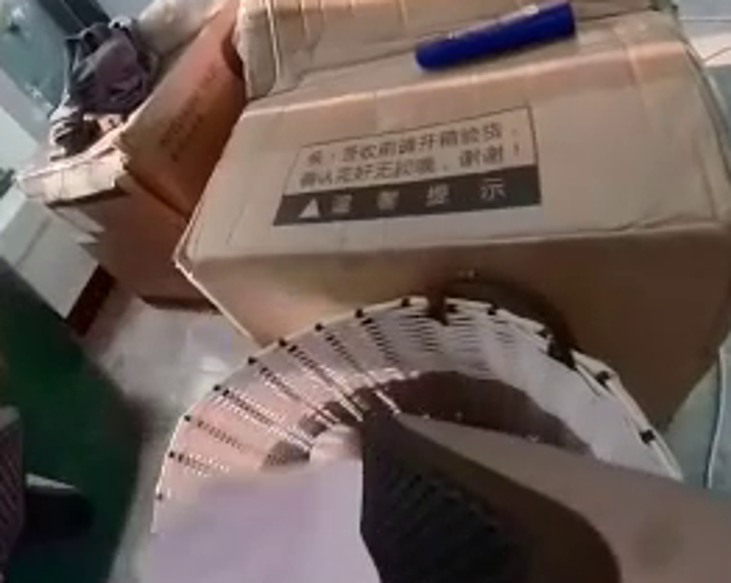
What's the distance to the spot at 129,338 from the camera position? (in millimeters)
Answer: 1084
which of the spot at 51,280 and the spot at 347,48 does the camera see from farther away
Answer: spot at 51,280
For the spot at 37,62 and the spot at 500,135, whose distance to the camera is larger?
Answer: spot at 37,62
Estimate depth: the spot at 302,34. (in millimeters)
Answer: 555
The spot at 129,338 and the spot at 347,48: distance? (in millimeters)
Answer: 975
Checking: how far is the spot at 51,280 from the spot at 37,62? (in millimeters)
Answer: 1068
